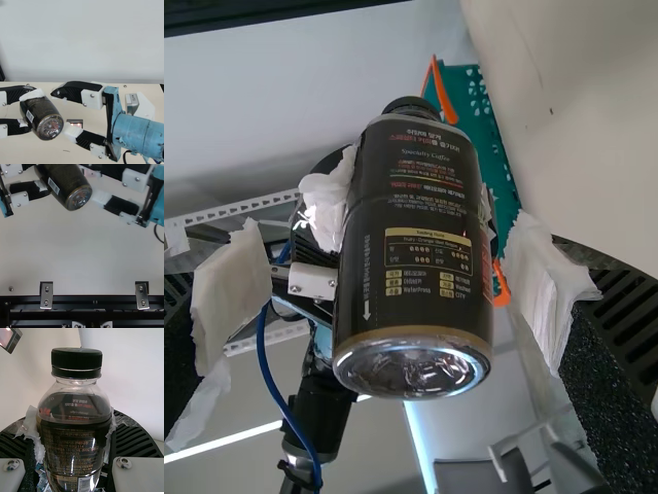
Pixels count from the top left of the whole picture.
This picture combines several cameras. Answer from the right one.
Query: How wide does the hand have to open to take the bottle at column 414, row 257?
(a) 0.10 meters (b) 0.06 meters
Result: (b) 0.06 meters
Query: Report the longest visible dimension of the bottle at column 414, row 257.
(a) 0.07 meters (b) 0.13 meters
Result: (b) 0.13 meters
